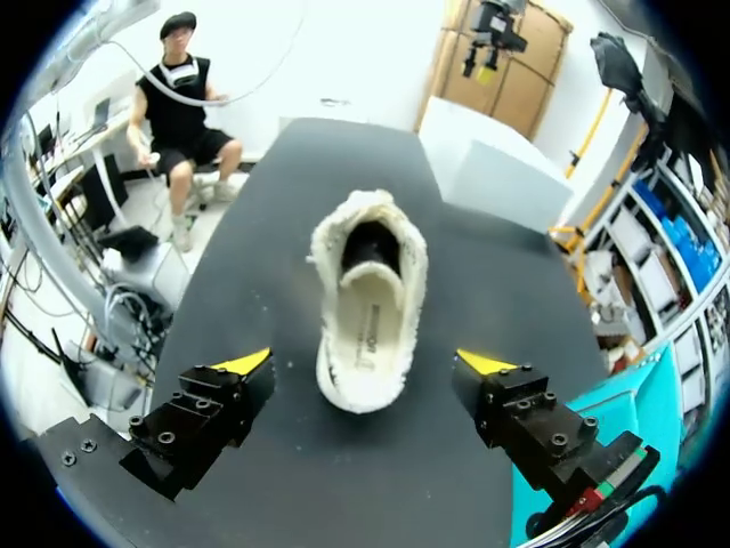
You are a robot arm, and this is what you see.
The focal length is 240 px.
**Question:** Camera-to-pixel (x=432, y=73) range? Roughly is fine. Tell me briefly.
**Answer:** Around 1011 millimeters.

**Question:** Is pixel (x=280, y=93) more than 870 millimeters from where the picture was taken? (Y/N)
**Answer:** Y

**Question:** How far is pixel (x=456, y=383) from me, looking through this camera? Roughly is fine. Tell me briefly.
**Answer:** Roughly 97 millimeters.

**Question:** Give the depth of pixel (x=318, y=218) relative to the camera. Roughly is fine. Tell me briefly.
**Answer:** 339 millimeters from the camera.

